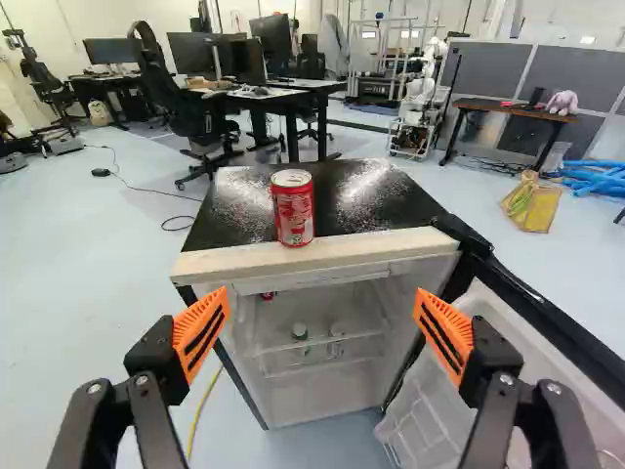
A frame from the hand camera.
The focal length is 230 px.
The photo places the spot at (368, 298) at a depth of 82 centimetres.
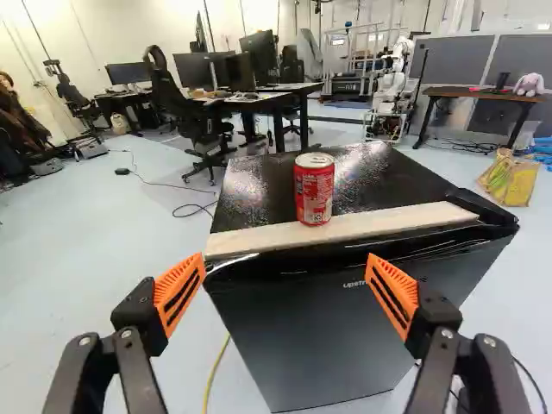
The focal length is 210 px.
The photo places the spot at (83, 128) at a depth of 457 centimetres.
